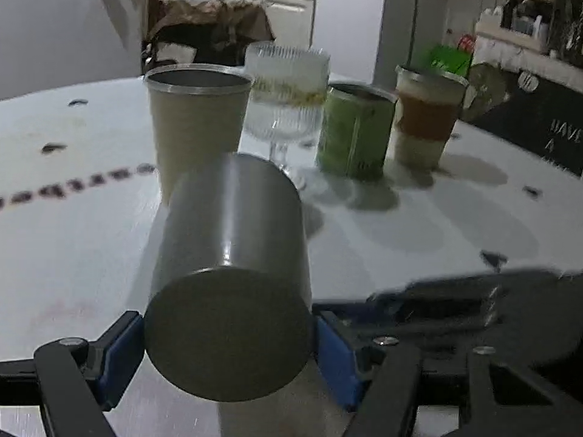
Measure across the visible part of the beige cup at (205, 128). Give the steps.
Actual span: about 6.6 cm
Edge pixels: (154, 137), (242, 123)
Span in pixels = sqrt((242 - 154)^2 + (137 - 123)^2) = 89 px
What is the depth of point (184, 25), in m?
1.335
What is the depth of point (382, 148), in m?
0.423
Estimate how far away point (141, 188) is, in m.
0.391
